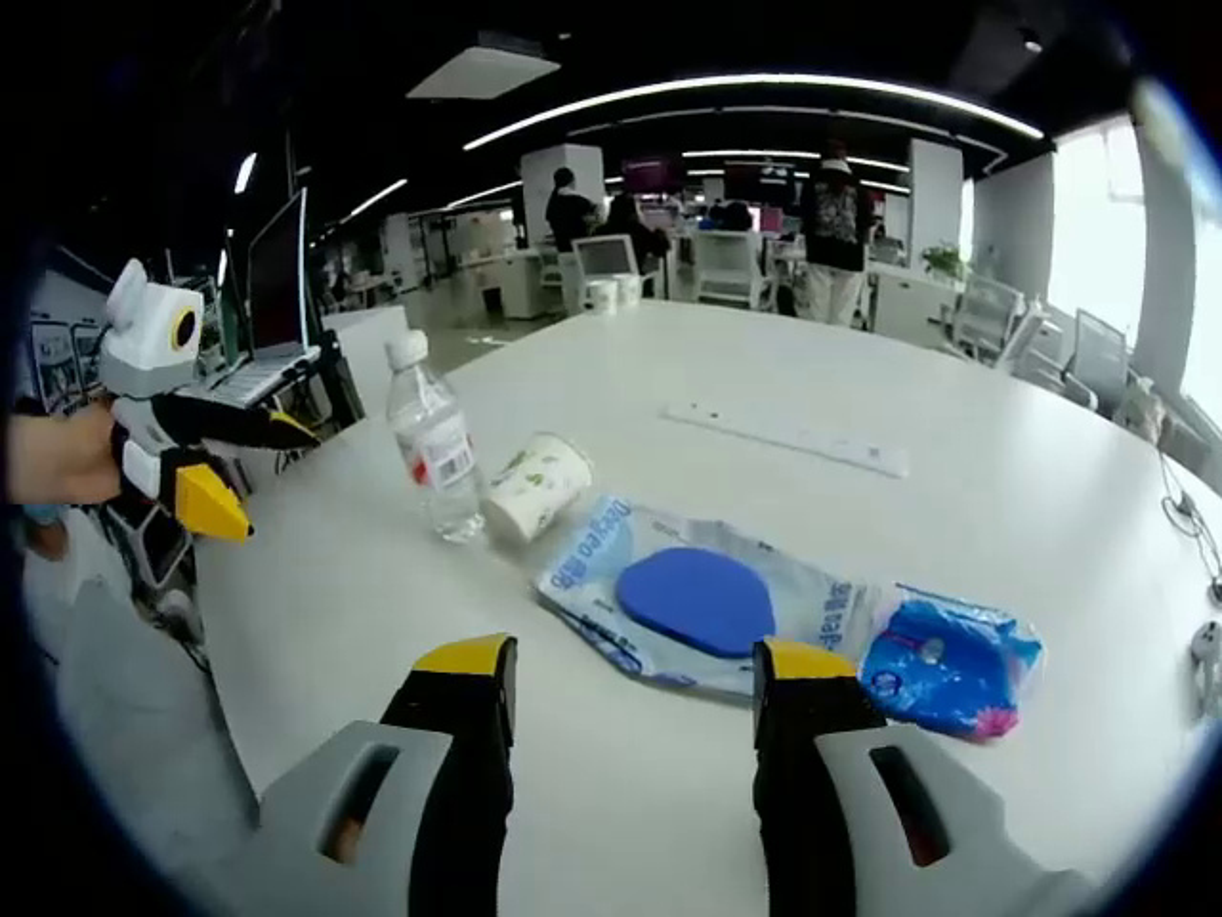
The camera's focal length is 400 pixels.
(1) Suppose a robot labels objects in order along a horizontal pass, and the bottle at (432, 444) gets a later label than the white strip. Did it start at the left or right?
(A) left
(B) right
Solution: (B) right
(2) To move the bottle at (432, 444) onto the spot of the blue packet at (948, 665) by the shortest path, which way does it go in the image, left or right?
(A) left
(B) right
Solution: (B) right
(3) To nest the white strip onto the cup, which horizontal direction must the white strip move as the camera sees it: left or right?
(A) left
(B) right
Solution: (A) left
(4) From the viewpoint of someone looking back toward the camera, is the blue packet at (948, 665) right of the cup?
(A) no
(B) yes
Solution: (A) no
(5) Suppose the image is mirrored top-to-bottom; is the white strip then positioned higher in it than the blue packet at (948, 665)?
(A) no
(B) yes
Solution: (A) no
